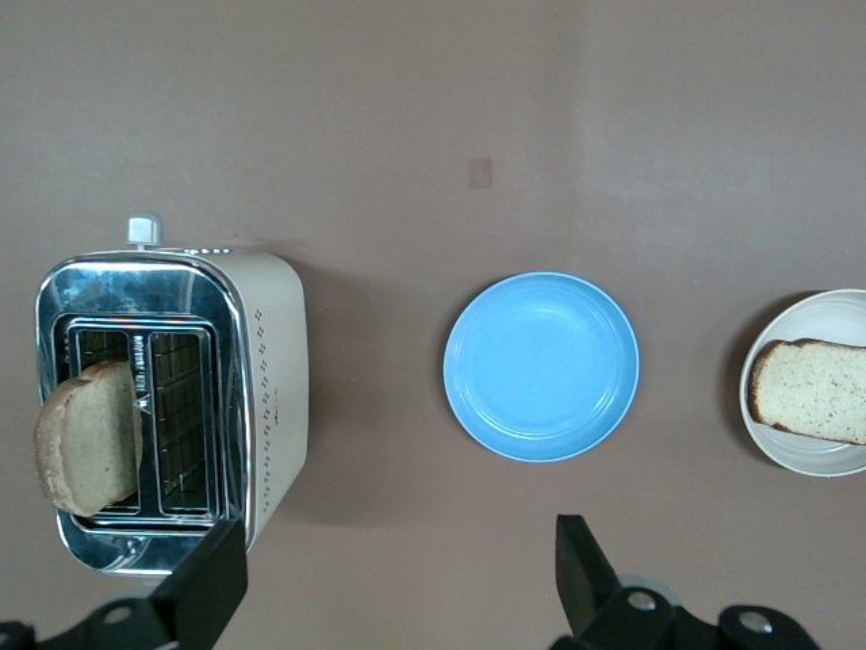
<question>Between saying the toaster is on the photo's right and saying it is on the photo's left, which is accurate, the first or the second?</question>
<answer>The second</answer>
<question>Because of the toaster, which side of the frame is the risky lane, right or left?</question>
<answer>Left</answer>
